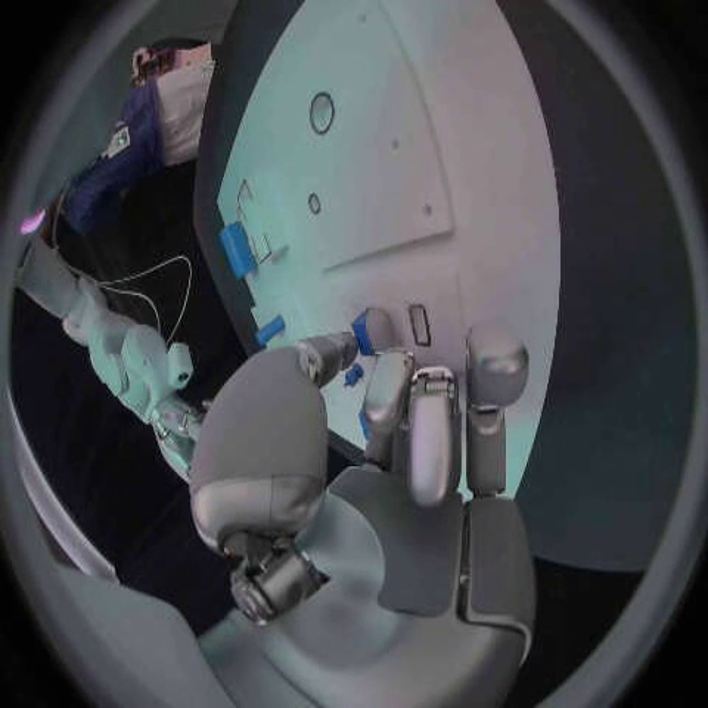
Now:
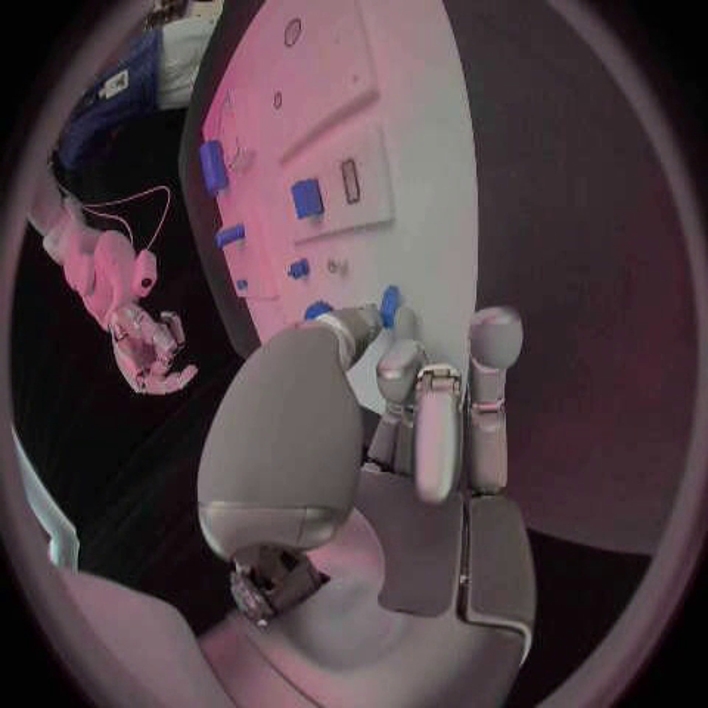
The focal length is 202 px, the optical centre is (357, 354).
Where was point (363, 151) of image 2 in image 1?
[435, 298]
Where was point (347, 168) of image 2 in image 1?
[415, 312]
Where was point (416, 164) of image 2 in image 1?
[493, 321]
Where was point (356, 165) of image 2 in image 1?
[426, 312]
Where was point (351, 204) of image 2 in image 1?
[420, 346]
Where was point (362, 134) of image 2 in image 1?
[434, 280]
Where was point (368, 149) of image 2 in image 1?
[441, 300]
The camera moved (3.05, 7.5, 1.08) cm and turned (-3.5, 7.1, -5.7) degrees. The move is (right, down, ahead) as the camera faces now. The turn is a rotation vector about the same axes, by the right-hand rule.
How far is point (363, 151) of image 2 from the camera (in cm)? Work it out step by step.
In image 1: (435, 298)
Lens distortion: too large to triangulate
Depth by eye: about 10.3 cm
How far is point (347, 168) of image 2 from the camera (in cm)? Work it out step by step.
In image 1: (415, 312)
Lens distortion: too large to triangulate
Depth by eye: about 11.5 cm
